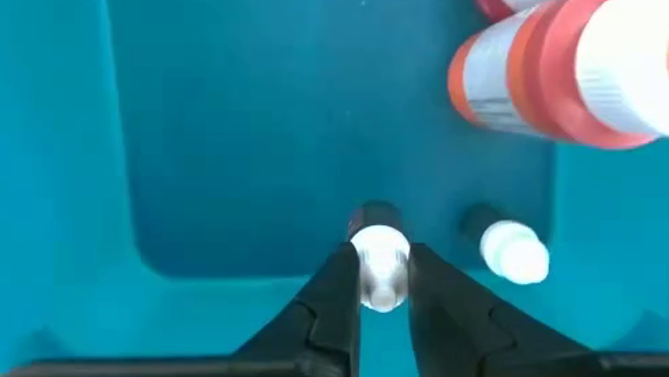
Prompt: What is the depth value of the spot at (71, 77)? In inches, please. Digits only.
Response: 5.8

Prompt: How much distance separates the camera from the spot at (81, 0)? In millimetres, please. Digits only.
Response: 154

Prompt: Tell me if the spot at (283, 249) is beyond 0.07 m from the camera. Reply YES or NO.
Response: YES.

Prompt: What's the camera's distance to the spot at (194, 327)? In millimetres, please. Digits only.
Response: 156

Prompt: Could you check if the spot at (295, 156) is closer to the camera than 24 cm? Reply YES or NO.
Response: YES.

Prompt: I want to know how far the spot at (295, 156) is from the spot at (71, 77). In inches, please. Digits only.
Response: 3.2

